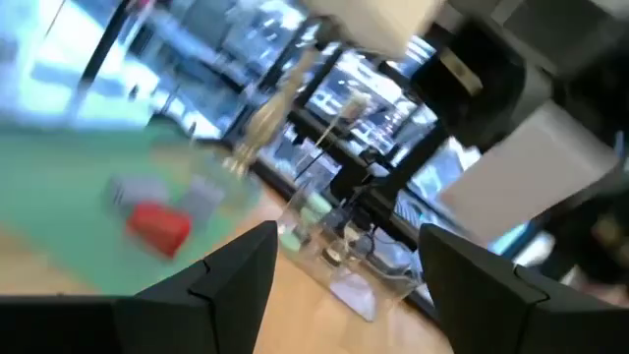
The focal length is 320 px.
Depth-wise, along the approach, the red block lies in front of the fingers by 18.7 cm.
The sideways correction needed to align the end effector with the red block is 17.2 cm left.
